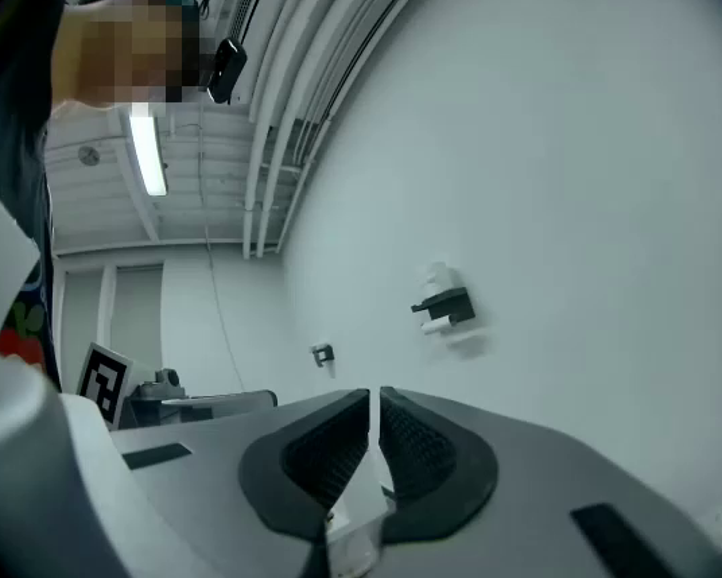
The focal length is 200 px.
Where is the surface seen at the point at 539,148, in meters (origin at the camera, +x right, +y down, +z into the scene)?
(0.460, -0.364, 0.353)

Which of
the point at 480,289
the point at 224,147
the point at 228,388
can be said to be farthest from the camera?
the point at 228,388

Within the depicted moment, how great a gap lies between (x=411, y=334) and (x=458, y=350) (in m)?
0.218

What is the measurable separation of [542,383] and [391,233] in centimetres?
76.6

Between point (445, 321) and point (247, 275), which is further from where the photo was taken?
point (247, 275)

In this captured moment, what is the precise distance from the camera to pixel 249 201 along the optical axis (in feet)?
5.717

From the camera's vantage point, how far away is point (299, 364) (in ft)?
7.355

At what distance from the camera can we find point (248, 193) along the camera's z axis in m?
1.657

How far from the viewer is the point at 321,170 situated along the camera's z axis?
151.0 cm

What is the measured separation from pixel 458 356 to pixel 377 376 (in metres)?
0.510

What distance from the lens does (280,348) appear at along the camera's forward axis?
2252 millimetres

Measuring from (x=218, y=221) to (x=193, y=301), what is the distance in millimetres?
1008

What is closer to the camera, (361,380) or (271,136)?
(361,380)

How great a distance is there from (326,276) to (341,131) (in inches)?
41.87

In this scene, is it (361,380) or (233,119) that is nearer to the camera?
(361,380)

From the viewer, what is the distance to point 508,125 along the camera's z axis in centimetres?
40.6

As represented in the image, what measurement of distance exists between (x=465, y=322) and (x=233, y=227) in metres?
2.791

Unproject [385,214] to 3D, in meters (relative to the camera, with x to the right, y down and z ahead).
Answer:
(0.113, -0.340, 0.894)

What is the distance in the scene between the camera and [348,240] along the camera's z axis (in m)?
1.193

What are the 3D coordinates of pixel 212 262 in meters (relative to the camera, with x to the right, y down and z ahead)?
(-1.923, -0.339, 2.306)

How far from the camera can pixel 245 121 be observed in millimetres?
1333

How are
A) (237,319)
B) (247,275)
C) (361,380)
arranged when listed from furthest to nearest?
1. (247,275)
2. (237,319)
3. (361,380)

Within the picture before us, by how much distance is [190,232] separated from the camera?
214.9cm
